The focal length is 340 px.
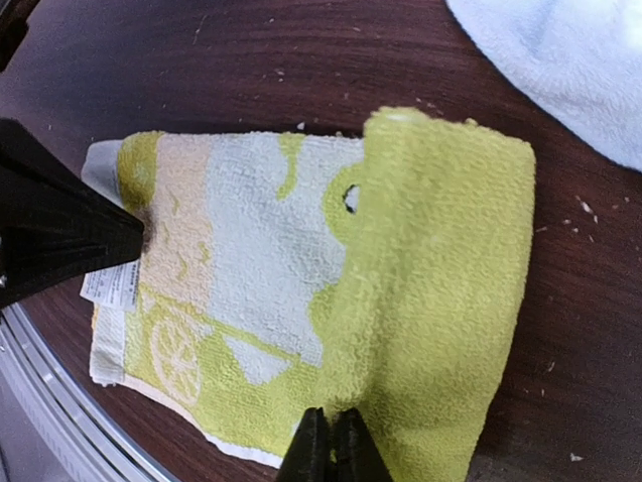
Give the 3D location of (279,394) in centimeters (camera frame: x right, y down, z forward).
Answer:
(-1.4, 5.3, 10.9)

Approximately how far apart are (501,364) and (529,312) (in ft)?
0.076

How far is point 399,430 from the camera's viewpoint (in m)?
0.085

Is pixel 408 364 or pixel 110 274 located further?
pixel 110 274

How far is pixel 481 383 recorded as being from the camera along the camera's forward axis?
8.4 cm

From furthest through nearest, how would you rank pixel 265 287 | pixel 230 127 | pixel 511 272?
1. pixel 230 127
2. pixel 265 287
3. pixel 511 272

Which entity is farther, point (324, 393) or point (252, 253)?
point (252, 253)

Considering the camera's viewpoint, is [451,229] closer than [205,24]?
Yes

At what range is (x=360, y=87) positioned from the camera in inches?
4.57

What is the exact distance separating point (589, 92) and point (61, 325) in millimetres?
316

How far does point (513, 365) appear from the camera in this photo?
0.315 feet

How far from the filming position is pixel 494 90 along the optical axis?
0.322 feet

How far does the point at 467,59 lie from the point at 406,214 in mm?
67

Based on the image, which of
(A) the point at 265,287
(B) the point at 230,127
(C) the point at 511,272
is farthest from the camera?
(B) the point at 230,127

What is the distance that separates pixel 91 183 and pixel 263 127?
91mm

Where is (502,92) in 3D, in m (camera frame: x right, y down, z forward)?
(0.061, -0.050, 0.097)

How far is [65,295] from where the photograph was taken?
194 millimetres

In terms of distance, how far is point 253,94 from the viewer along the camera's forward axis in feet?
0.436

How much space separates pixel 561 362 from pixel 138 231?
16.6cm

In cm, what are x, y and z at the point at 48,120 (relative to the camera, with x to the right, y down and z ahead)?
(-23.0, -10.1, 21.2)

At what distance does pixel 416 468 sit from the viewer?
0.277ft

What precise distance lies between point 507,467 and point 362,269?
0.317 feet

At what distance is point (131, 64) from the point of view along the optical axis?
168 millimetres
